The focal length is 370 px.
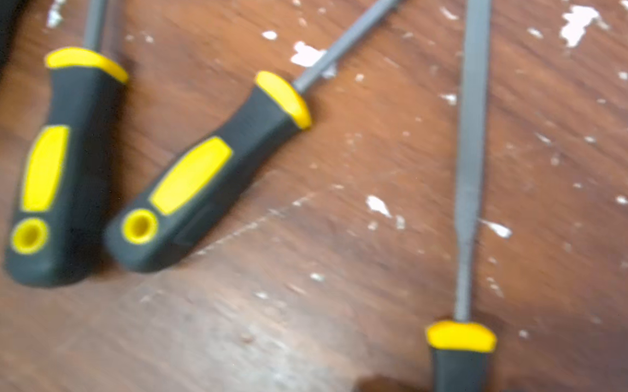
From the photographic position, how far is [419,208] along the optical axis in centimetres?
10.7

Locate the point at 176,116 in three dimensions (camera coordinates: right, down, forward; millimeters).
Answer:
(-42, -24, 134)

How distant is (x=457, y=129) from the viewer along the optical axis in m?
0.109

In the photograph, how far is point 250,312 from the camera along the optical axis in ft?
0.372

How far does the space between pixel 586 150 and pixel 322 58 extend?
0.286 feet

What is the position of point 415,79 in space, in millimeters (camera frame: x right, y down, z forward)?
(33, -35, 115)

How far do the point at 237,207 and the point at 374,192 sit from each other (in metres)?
0.042

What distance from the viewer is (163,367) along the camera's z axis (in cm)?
11.7

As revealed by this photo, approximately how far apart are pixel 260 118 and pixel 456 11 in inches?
2.82

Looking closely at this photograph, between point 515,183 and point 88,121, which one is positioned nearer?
point 515,183

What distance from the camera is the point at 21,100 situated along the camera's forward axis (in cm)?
14.9

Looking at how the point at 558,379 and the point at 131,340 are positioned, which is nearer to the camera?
the point at 558,379

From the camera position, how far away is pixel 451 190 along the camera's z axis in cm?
10.5

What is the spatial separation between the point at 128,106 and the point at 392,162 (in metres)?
0.088

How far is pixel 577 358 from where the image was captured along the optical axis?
87 millimetres

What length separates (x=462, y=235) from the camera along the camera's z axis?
0.332ft

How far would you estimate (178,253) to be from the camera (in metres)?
0.119

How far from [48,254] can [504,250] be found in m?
0.122

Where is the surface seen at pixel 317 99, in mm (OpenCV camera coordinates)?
(2, -29, 123)
